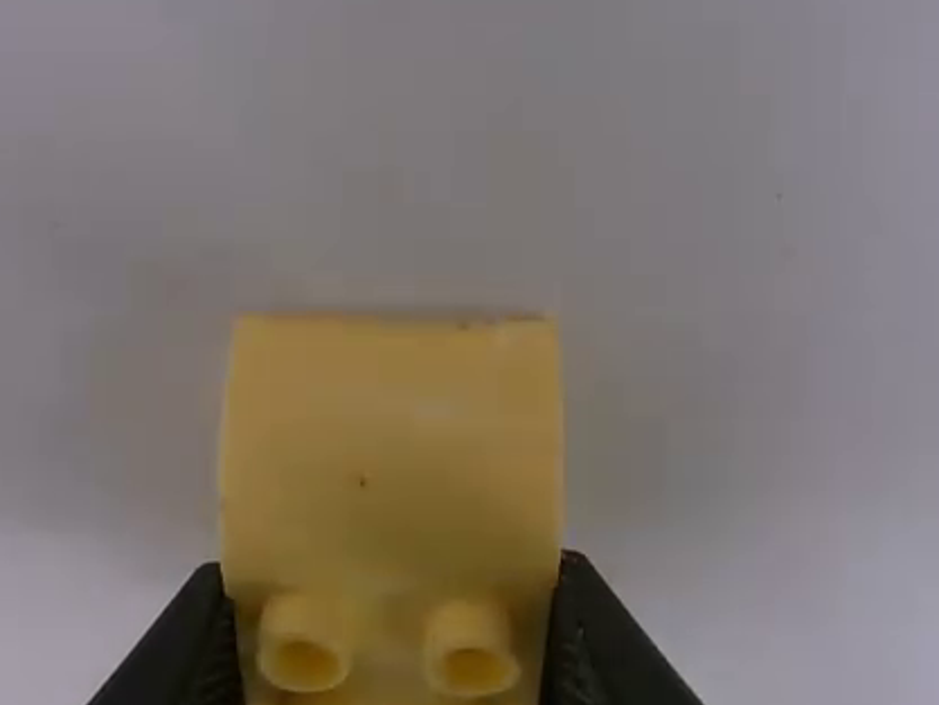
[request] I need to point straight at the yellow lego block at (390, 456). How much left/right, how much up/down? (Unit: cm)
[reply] Right: 0.0 centimetres / up: 2.1 centimetres.
